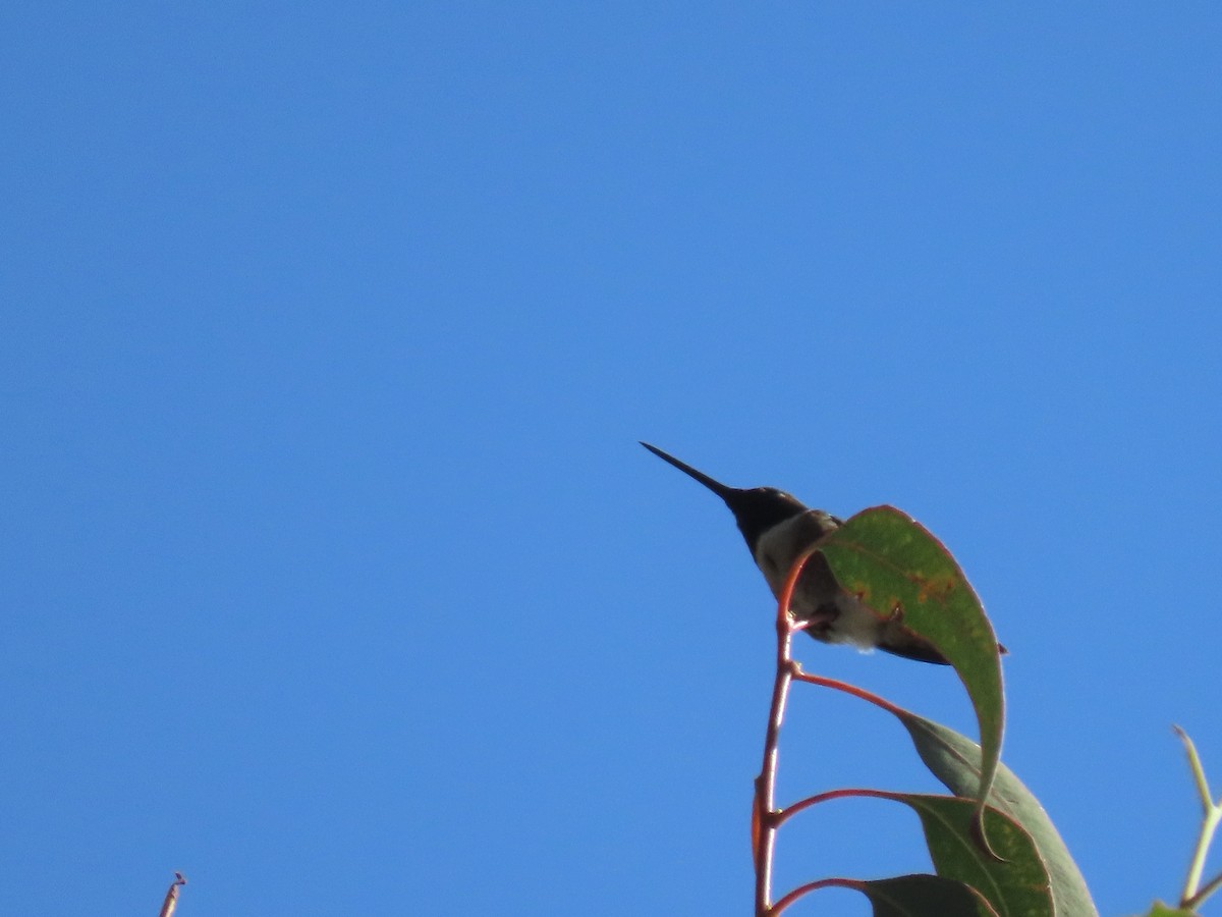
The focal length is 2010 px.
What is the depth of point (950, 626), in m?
0.377
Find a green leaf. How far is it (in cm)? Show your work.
Position in the image: (925, 609)
Edge pixels: (864, 511), (986, 846)
Apparent span = sqrt((986 - 864)**2 + (846 - 511)**2) = 357 px
Actual span ~ 6.8 cm
Depth = focal length * actual span / apparent span = 2010 * 6.8 / 357 = 38.3 cm
